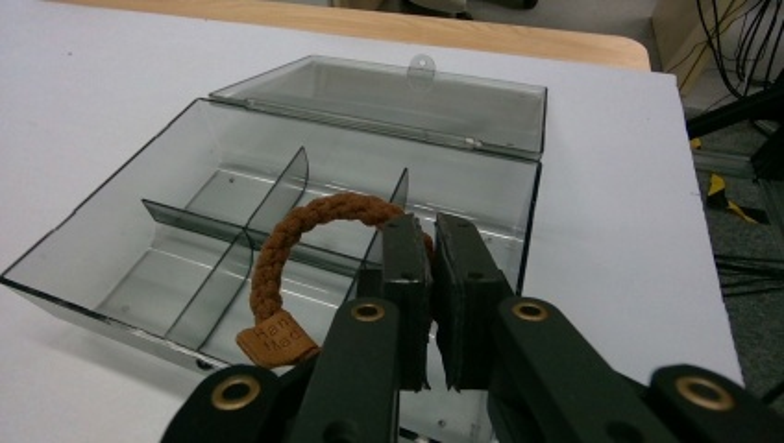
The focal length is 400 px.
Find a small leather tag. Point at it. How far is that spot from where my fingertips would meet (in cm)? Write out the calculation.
Where the fingertips would meet: pixel (423, 244), depth: about 11.2 cm
Small leather tag: pixel (276, 344), depth: about 8.1 cm
Ahead = object depth - fingertip depth = 8.1 - 11.2 = -3.1 cm
Right of the fingertips: about -3.2 cm
Down from the fingertips: about 1.8 cm
Distance = sqrt(ahead^2 + right^2 + down^2) = sqrt((-3.1)^2 + (-3.2)^2 + 1.8^2) = 4.8 cm
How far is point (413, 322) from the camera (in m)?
0.076
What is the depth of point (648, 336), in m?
0.169
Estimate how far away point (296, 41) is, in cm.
34.2
